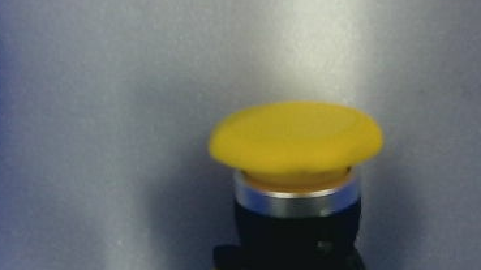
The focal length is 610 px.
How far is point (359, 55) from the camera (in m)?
0.155
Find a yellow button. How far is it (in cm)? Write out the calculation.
Pixel: (299, 145)
Edges: (209, 146), (381, 146)
Apparent size = 381 − 209 = 172 px
Actual size ≈ 4.0 cm
Distance = focal length × actual size / apparent size = 610 × 4.0 / 172 = 14.2 cm
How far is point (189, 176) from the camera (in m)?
0.161
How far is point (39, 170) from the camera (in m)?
0.160
